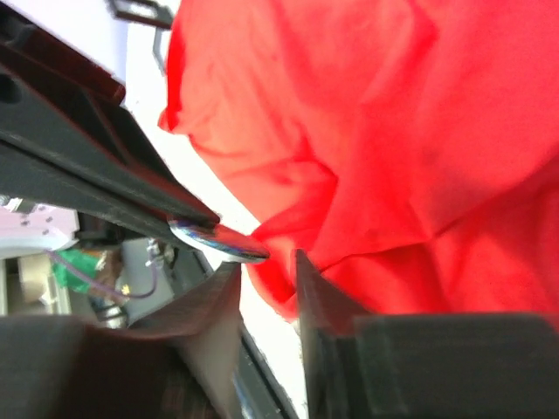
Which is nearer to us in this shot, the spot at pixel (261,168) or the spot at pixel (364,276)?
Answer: the spot at pixel (364,276)
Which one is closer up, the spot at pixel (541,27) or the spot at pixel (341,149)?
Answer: the spot at pixel (541,27)
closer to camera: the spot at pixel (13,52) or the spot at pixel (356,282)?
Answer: the spot at pixel (13,52)
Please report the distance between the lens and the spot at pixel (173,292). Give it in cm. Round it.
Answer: 59 centimeters
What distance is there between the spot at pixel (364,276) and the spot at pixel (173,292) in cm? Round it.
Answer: 48 centimeters
